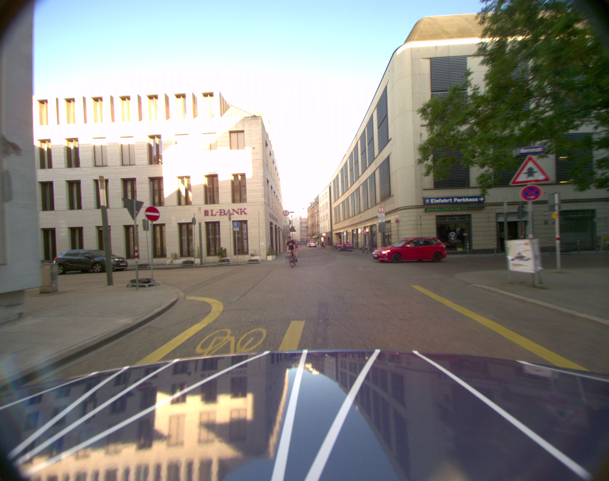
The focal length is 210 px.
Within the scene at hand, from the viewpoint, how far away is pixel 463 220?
18.3 m

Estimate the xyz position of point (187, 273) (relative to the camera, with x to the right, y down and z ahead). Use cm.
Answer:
(-692, 180, 1250)

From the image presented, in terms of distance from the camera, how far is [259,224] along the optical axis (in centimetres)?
1830

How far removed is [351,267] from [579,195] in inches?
877

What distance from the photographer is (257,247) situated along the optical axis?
18.3 meters

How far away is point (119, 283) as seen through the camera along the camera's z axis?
34.0 feet

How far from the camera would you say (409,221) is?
18196 millimetres

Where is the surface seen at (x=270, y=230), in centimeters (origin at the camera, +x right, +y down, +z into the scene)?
(-339, -113, 2039)

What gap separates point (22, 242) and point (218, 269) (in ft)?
33.5

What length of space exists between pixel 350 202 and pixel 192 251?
27.8 meters

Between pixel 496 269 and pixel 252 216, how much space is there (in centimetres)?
1598

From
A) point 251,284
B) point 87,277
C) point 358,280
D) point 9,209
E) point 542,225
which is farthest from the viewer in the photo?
point 542,225

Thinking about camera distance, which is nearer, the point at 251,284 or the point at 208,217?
the point at 251,284

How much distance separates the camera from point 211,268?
15.1 meters

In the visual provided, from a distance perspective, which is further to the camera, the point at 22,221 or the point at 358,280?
the point at 358,280

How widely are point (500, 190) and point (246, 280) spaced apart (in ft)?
70.5

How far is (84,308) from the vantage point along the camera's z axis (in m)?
5.63

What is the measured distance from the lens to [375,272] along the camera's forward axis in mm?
9187

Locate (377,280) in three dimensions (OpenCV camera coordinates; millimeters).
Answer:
(2490, 1292, 7407)

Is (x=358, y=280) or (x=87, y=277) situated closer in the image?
(x=358, y=280)

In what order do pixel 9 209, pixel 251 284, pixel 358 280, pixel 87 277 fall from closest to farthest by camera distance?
1. pixel 9 209
2. pixel 358 280
3. pixel 251 284
4. pixel 87 277

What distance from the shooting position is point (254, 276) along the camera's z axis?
10392 millimetres

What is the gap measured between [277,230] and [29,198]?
71.9ft
